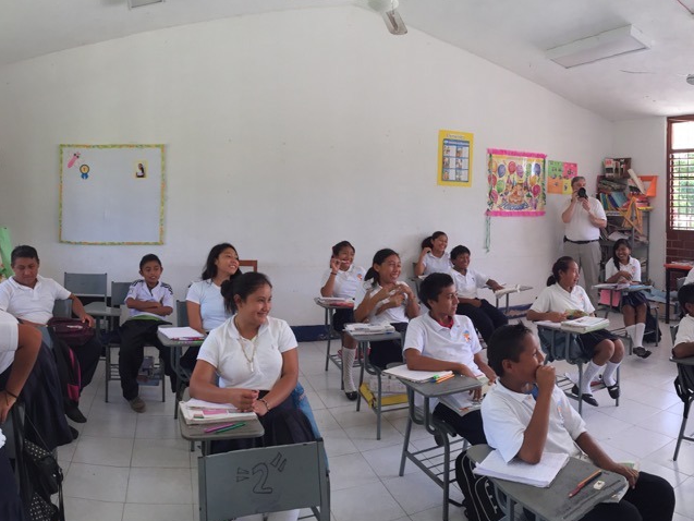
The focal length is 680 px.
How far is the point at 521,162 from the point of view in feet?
27.3

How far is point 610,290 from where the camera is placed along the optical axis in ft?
23.4

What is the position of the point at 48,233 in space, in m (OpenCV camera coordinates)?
(-2.85, -0.26, 6.80)

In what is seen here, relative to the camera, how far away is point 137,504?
3421 mm

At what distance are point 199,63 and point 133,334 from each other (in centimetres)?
307

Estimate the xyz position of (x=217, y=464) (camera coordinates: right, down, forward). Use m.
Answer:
(-0.43, 0.69, 2.34)

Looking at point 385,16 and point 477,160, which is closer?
point 385,16

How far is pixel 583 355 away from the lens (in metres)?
4.69

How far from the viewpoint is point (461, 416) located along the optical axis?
312 cm

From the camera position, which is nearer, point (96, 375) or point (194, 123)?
point (96, 375)

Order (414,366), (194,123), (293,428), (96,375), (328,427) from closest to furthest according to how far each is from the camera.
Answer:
(293,428) → (414,366) → (328,427) → (96,375) → (194,123)

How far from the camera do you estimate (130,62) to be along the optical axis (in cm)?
670

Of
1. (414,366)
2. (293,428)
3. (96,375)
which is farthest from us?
(96,375)

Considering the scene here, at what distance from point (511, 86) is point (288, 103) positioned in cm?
286

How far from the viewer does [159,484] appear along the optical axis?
12.0 ft

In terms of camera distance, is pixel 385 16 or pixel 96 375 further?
pixel 96 375

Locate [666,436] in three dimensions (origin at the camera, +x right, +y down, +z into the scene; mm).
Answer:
(2045, 1125, 4208)

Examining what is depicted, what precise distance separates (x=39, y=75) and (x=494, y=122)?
4840 mm

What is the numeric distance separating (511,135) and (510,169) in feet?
1.35

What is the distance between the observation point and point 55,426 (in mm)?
3574

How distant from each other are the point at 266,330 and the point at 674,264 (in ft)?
21.6

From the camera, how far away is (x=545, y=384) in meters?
2.30

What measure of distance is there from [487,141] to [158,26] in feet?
12.5
